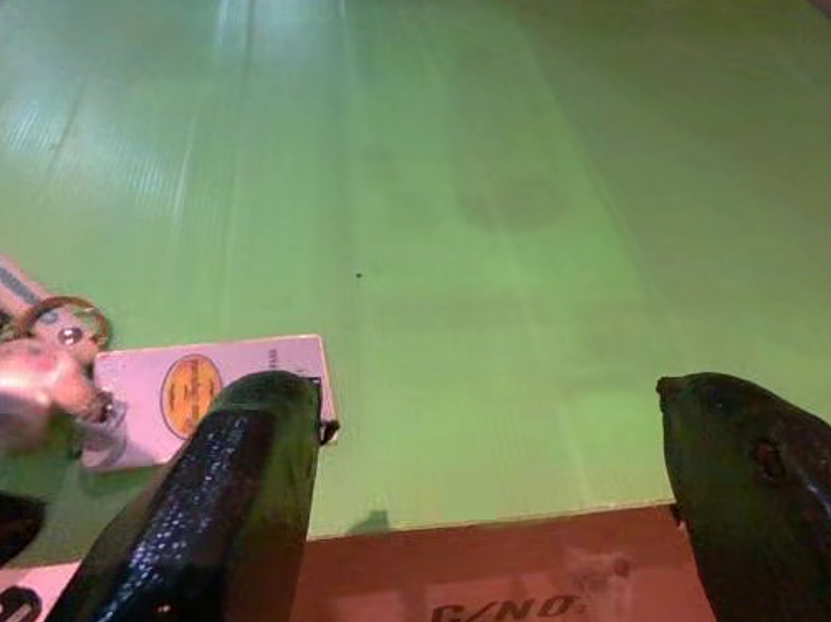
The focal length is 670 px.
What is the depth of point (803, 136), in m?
0.393
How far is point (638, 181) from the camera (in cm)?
34.3
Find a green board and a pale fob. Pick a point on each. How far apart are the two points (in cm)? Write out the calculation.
Green board: at (533, 197), depth: about 32.6 cm
Pale fob: at (22, 379), depth: about 20.3 cm
Gap in the image plane: about 19.1 cm
Depth gap = 32.6 - 20.3 = 12.3 cm
Distance = sqrt(gap in the image plane^2 + depth gap^2) = sqrt(19.1^2 + 12.3^2) = 22.7 cm
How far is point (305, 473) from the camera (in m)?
0.092
